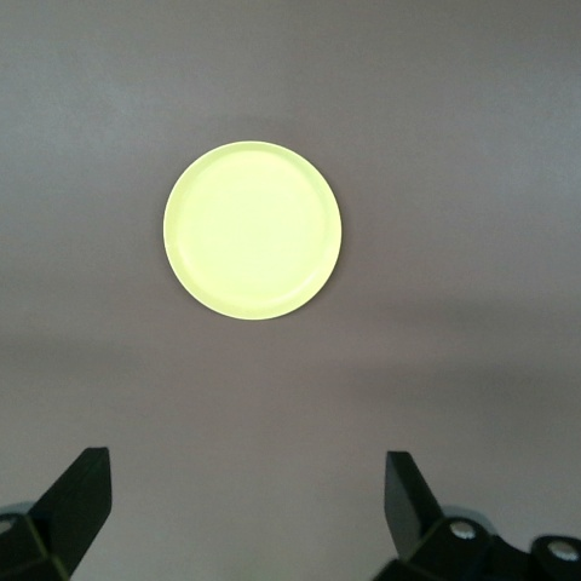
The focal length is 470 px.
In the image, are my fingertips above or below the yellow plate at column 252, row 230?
below
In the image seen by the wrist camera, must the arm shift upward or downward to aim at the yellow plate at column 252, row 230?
up
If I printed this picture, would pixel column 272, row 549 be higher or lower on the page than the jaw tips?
lower
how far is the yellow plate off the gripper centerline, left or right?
2.0 centimetres left
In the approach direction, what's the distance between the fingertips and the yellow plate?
35.1 centimetres
